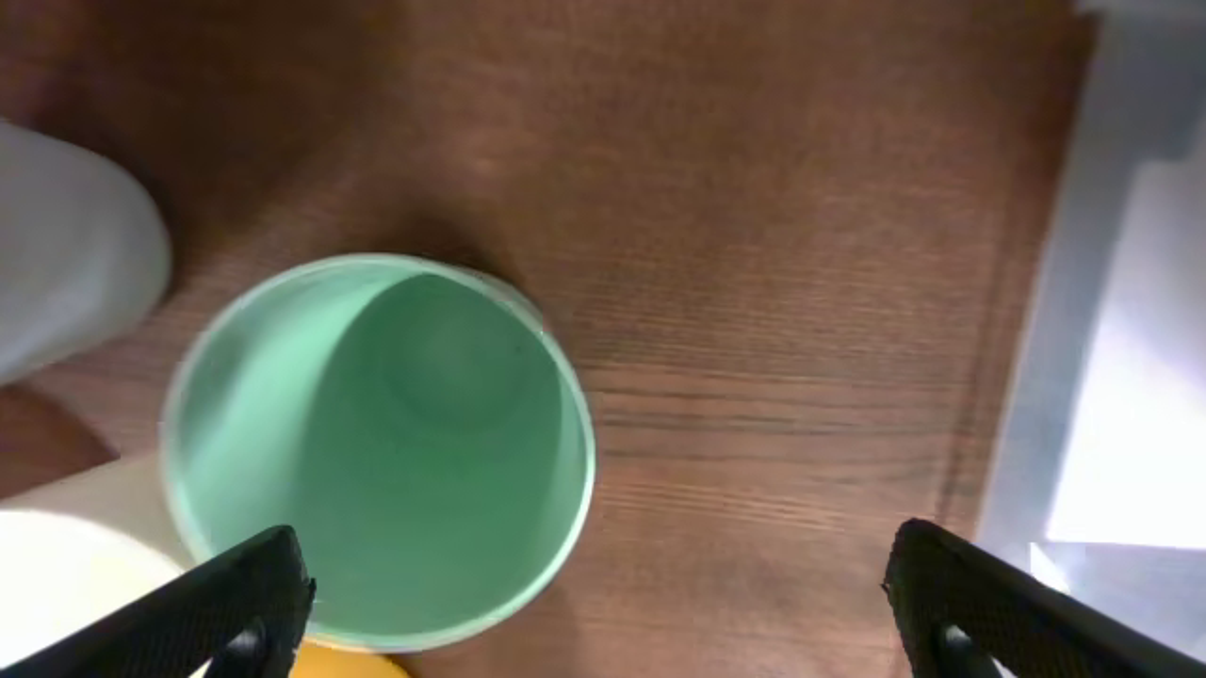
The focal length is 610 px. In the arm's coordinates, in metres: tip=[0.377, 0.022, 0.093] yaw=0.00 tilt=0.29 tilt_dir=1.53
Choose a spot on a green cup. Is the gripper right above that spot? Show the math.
Green cup: pixel (379, 417)
Going straight down, the gripper lands at: (597, 501)
Offset right in the picture ≈ -0.066 m
Offset up in the picture ≈ -0.005 m (measured in the arm's xy plane; from this camera angle, the point appears above the landing spot)
Picture right, in the arm's axes = (cos(yaw), sin(yaw)) = (cos(0.00), sin(0.00)) = (1.000, 0.000)
Picture up, in the arm's axes = (-sin(yaw), cos(yaw)) = (0.000, 1.000)
Move = offset right × picture right + offset up × picture up = -0.066 × (1.000, 0.000) + (-0.005) × (0.000, 1.000) = (-0.066, -0.005) m
New position = tip + move = (0.377, 0.022) + (-0.066, -0.005) = (0.311, 0.017) m
Distance to move = √((-0.066)² + (-0.005)²) = 0.066 m
Lined up (within 0.02 m)? 0.066 ≥ 0.02, so no
